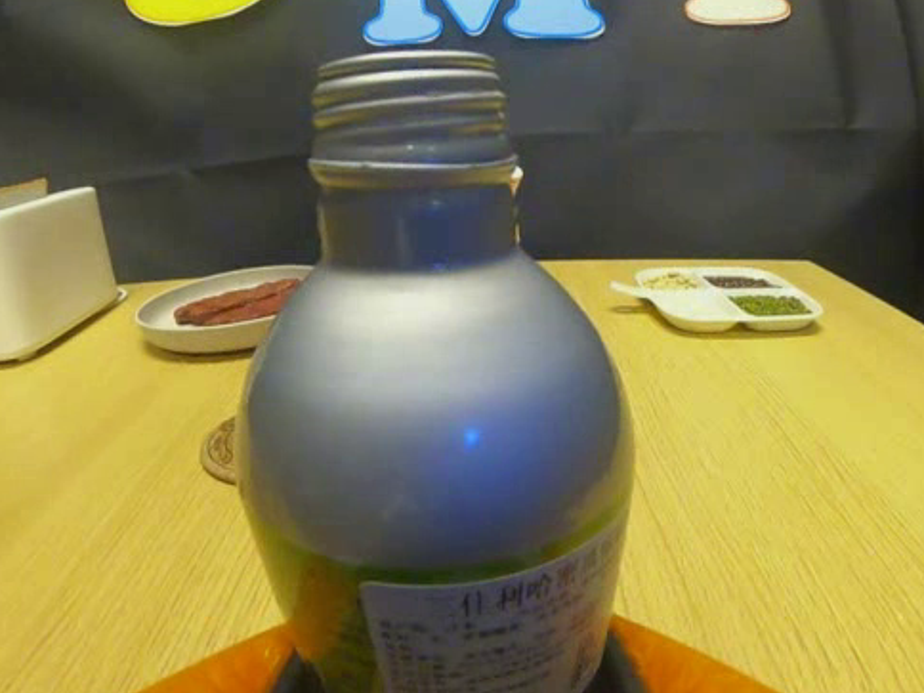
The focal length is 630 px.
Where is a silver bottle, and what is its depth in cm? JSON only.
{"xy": [436, 440], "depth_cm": 7.6}
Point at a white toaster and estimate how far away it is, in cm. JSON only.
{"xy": [20, 258], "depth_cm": 50.5}
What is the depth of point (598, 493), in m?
0.086
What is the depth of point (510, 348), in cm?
8.1
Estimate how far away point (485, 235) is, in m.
0.085
